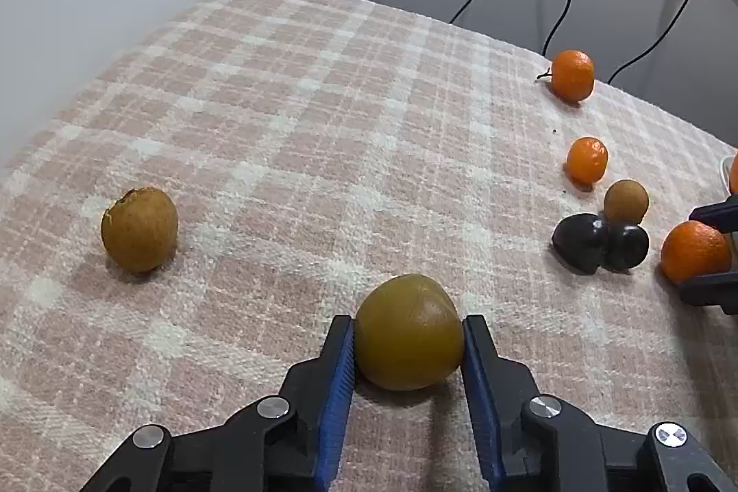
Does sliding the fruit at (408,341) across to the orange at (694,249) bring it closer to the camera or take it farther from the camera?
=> Farther.
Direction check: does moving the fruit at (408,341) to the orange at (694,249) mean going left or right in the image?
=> Right.
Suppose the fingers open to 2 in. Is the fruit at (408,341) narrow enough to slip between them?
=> Yes.
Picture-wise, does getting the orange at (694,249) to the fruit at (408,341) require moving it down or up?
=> Down.
